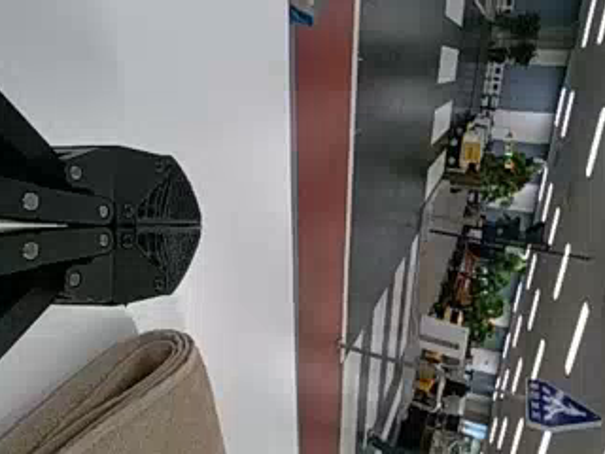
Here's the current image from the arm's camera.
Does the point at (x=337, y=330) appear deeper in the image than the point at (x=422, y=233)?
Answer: No
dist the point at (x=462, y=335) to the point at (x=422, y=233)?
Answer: 2.15 m
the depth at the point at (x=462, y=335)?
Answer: 7.19 m
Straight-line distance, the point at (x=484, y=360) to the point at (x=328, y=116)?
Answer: 11.39 m
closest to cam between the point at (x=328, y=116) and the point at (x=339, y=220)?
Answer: The point at (x=328, y=116)
